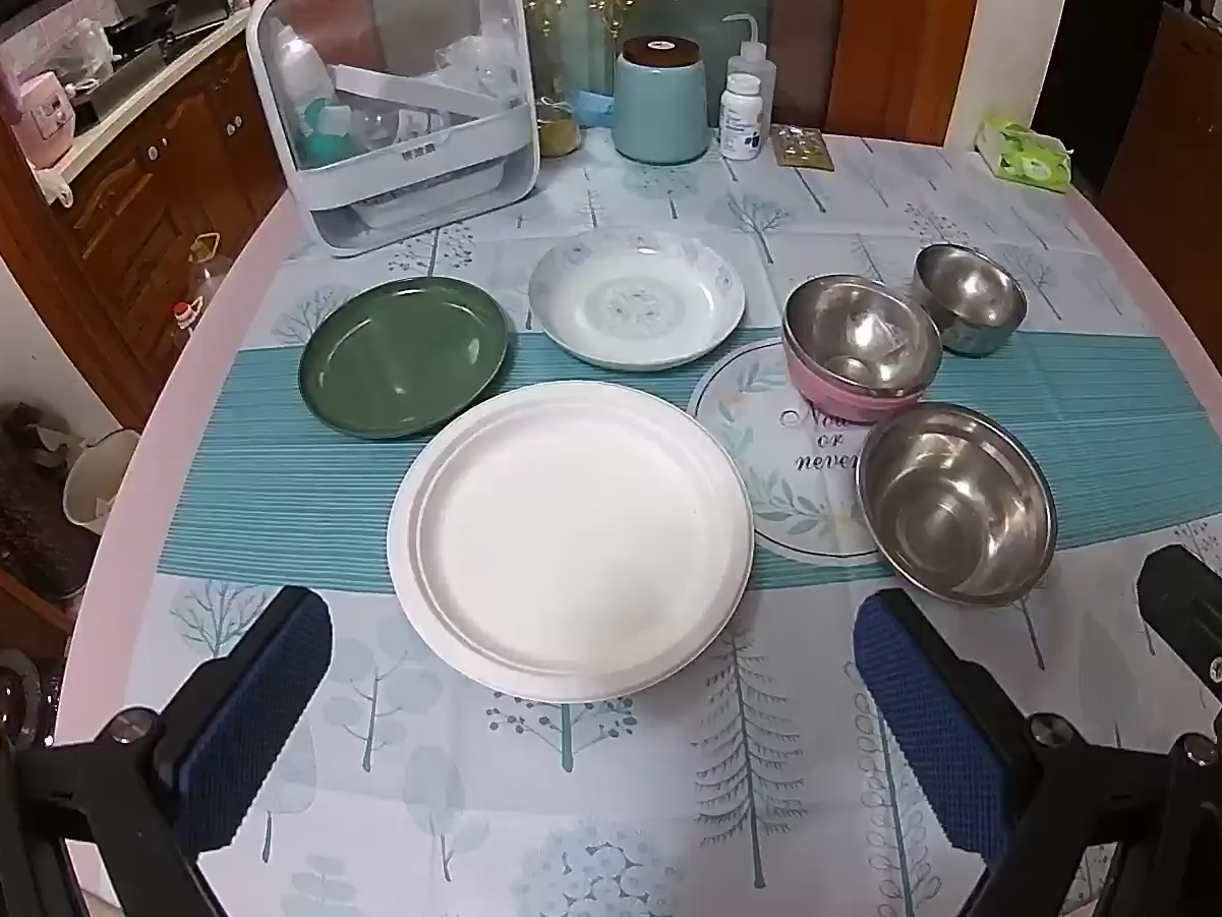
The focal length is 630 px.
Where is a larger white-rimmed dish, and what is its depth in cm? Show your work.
Location: (570, 541)
Edges: (387, 552), (752, 532)
Span in pixels = √((752 - 387)² + (552 - 532)²) = 366 px
Physical span ≈ 22.3 cm
Depth = focal length × physical span / span in pixels = 630 × 22.3 / 366 = 38.4 cm
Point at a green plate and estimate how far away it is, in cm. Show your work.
Location: (412, 348)
Edges: (307, 405), (500, 309)
Span in pixels = √((500 - 307)² + (405 - 309)²) = 216 px
Physical span ≈ 17.3 cm
Depth = focal length × physical span / span in pixels = 630 × 17.3 / 216 = 50.5 cm
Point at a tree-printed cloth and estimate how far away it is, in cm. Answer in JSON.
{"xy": [729, 836], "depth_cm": 27.0}
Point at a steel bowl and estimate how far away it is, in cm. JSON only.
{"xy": [972, 297], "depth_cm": 47.4}
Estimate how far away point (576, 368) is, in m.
0.480
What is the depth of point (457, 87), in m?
0.522
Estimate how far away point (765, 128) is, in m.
0.700
